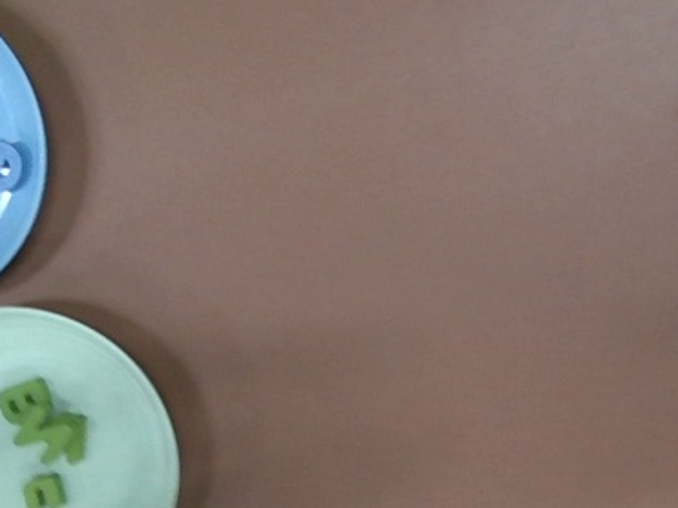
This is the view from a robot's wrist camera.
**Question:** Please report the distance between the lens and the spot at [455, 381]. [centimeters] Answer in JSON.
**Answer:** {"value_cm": 44.5}

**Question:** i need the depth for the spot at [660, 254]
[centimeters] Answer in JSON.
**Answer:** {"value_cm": 42.2}

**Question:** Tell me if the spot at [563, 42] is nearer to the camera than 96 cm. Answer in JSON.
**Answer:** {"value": true}

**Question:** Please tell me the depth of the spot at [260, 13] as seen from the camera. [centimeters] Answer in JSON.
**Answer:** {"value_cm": 43.6}

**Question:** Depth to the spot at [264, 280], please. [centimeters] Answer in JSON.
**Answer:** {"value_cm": 45.2}

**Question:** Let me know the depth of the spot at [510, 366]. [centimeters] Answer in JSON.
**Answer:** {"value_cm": 44.0}

